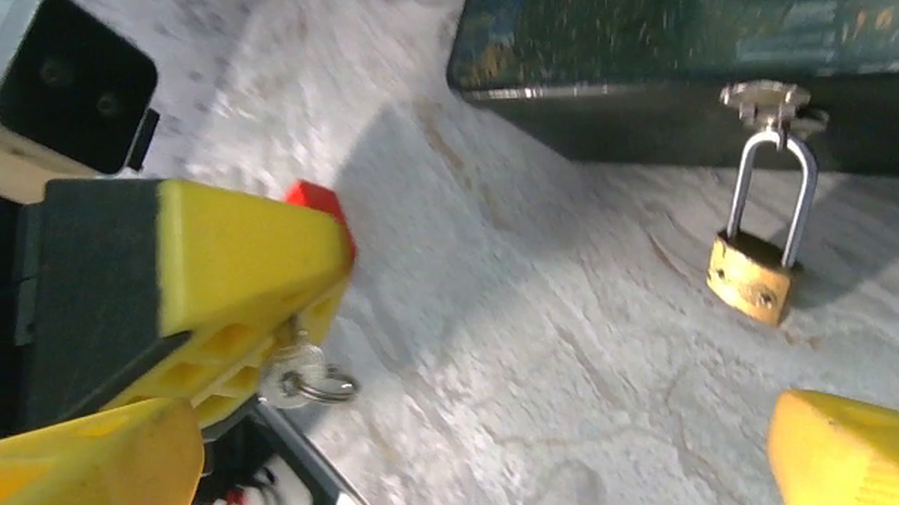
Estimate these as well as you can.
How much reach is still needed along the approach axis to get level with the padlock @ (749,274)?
About 10.0 cm
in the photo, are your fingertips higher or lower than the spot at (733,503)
Higher
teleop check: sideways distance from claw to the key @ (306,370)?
4.0 cm to the left
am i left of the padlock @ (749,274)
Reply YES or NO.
YES
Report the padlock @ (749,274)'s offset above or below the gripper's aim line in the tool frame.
3.5 cm down
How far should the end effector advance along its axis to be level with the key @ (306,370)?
About 3.5 cm
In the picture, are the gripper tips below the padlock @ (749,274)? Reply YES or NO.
YES
